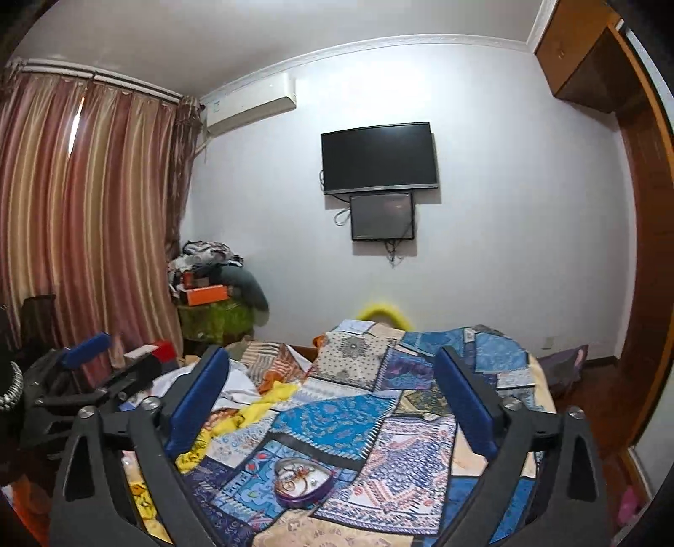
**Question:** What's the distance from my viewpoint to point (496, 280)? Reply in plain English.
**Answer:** Measured from the camera, point (496, 280) is 140.4 centimetres away.

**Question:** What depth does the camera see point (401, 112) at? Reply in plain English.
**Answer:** Relative to the camera, point (401, 112) sits at a depth of 143.9 centimetres.

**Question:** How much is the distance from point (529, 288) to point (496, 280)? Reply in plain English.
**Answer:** The real-world distance between point (529, 288) and point (496, 280) is approximately 26.5 centimetres.

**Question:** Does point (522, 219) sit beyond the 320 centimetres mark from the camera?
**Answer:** no

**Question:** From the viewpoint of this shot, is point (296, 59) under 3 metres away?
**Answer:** yes

